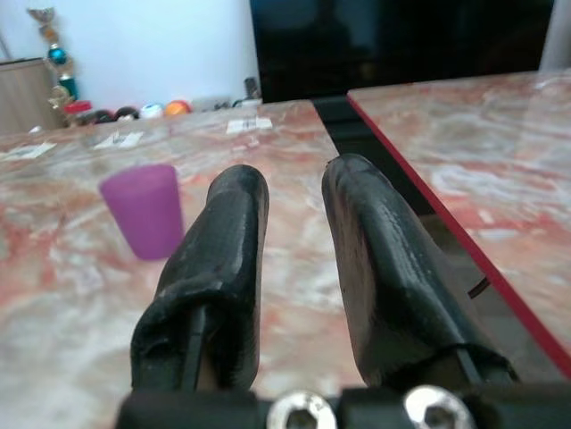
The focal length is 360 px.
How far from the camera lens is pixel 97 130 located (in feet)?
2.98

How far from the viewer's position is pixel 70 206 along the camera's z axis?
1.633ft

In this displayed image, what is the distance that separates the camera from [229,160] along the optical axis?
1.954ft

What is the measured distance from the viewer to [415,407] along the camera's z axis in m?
0.06

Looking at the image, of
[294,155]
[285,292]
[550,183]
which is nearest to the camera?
[285,292]

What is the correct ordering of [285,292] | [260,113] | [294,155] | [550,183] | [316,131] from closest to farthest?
1. [285,292]
2. [550,183]
3. [294,155]
4. [316,131]
5. [260,113]

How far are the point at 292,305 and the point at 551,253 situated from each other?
22.4 centimetres

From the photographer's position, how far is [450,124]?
2.019 ft

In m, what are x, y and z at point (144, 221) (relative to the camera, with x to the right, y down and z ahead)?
(-0.129, 0.009, 0.328)

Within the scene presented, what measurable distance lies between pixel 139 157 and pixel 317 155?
1.084 ft

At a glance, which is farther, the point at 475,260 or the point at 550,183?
the point at 550,183

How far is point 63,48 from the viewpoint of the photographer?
134.8 cm

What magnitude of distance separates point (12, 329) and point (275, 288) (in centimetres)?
21.7

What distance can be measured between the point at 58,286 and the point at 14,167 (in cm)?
50.0

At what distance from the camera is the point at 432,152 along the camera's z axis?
0.51m

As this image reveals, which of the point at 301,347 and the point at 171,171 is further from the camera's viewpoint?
the point at 171,171

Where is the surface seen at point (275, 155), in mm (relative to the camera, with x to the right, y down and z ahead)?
(-16, -93, 597)

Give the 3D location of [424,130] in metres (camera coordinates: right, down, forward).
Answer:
(0.234, -0.134, 0.601)

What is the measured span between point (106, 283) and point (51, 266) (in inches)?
3.30

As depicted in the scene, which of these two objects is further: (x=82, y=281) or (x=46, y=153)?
(x=46, y=153)

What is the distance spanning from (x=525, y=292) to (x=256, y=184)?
0.27 meters

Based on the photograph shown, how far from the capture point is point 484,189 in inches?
15.99

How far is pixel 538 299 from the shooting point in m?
0.26
